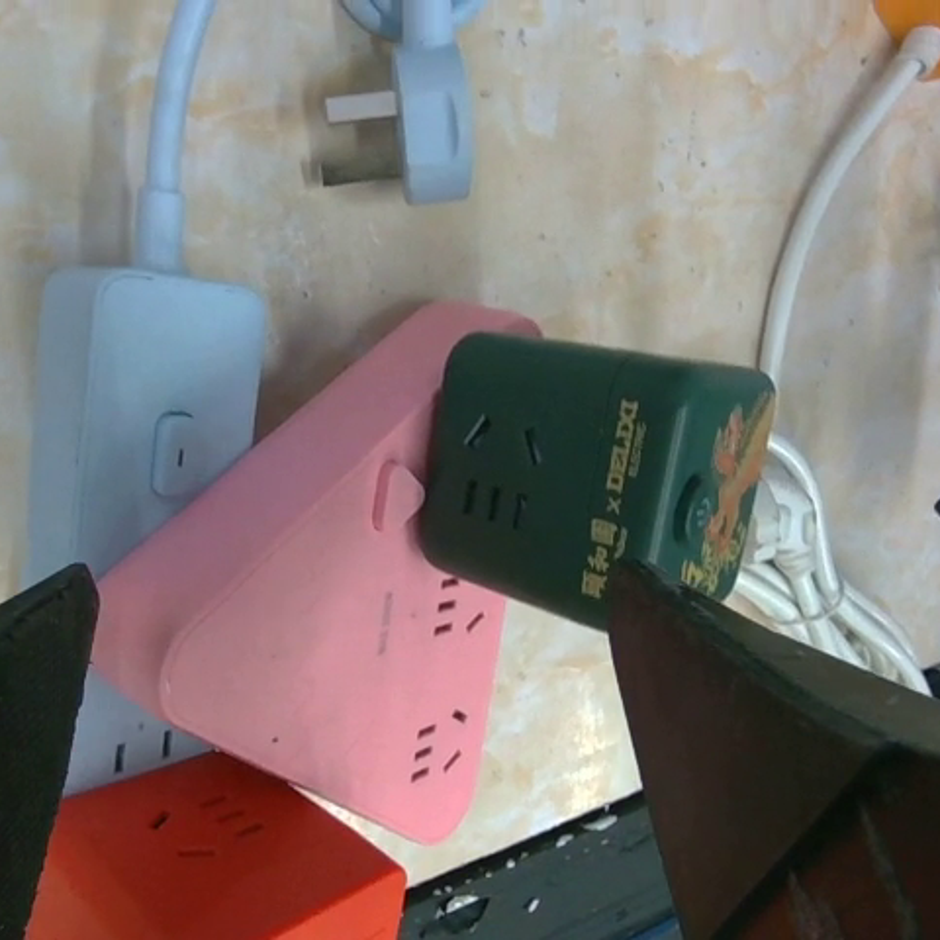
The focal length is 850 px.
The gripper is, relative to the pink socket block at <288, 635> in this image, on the right.
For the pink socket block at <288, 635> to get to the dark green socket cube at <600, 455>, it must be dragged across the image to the right.
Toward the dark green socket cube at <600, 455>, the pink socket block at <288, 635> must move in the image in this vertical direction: up.
